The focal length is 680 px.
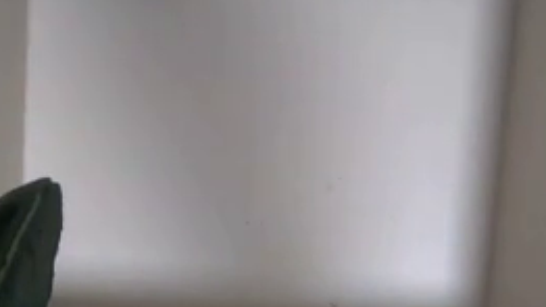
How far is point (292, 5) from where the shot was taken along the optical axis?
44.3 cm

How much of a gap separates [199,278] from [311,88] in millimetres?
146

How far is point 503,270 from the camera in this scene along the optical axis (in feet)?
1.388

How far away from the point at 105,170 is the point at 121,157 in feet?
0.045

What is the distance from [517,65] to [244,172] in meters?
0.183

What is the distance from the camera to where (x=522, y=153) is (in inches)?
16.06

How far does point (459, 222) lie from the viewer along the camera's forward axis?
17.73 inches

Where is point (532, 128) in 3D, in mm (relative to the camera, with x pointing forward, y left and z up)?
(396, -150, 14)

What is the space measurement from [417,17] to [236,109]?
0.423 ft

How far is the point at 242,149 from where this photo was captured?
1.466 feet

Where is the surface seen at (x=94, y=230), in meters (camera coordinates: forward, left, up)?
(0.447, 0.117, -0.051)

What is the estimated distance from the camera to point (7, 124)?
0.414m

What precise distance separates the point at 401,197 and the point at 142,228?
17.2 cm

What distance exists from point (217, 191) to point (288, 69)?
0.297ft

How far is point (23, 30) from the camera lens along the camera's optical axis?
428mm

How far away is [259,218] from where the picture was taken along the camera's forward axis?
44.9 centimetres

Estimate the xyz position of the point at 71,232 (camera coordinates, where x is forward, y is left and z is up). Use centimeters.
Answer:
(44.4, 13.2, -5.3)

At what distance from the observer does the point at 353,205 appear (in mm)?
449
